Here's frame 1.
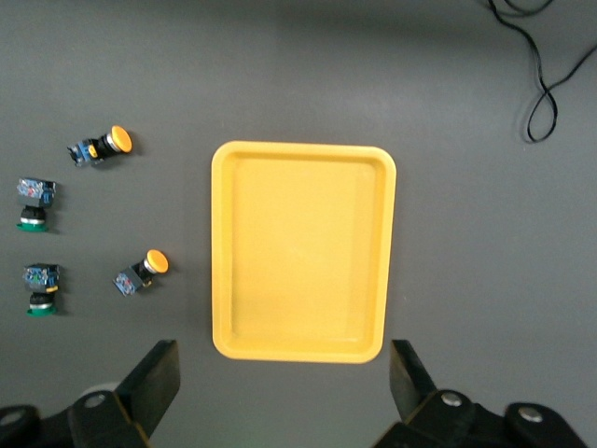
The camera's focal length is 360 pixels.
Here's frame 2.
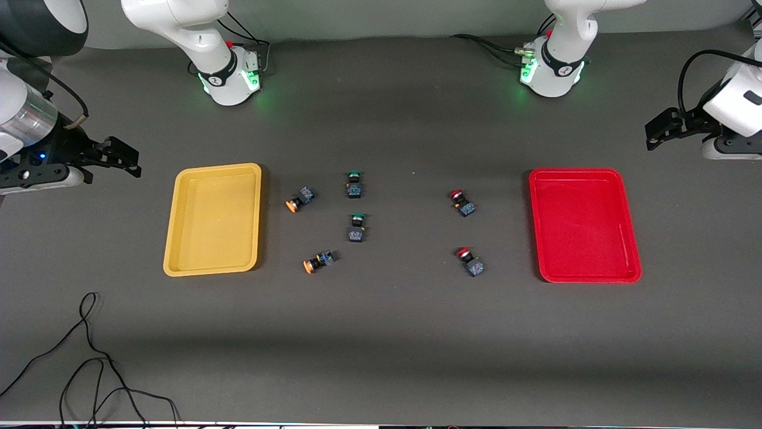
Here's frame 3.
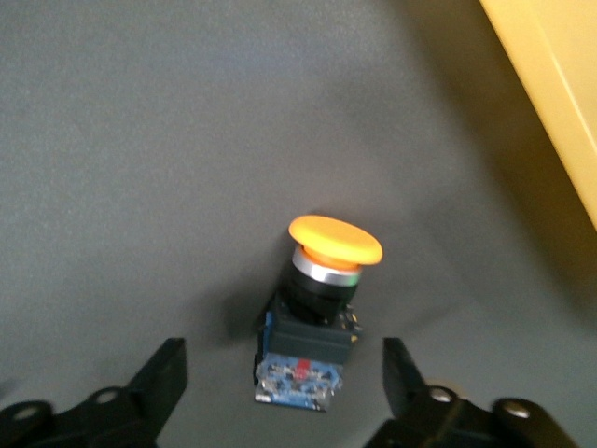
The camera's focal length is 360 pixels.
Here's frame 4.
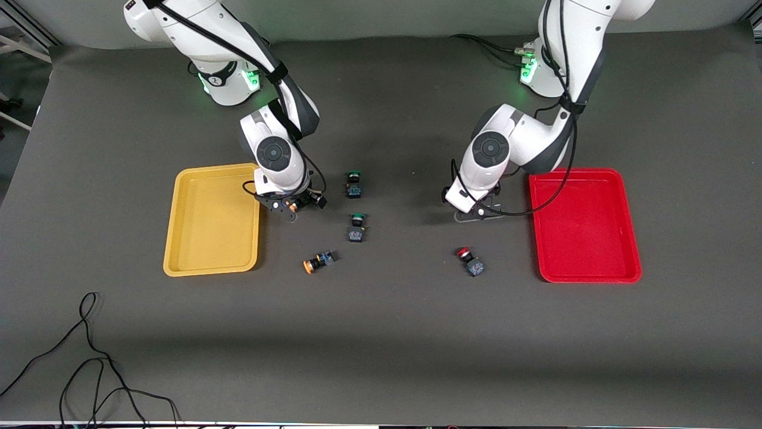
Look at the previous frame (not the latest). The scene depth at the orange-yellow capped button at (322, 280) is 0.145 m.
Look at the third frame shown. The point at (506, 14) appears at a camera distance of 0.123 m.
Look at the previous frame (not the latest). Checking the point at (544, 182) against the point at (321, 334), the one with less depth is the point at (321, 334).
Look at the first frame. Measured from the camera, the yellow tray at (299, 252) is 0.566 m away.
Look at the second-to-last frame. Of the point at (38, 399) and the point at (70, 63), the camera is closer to the point at (70, 63).
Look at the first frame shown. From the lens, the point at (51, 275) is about 0.566 m away.
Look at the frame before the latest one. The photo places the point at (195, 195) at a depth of 0.156 m.
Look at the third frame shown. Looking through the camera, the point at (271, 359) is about 0.148 m away.
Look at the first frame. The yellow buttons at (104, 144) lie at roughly 0.518 m from the camera.
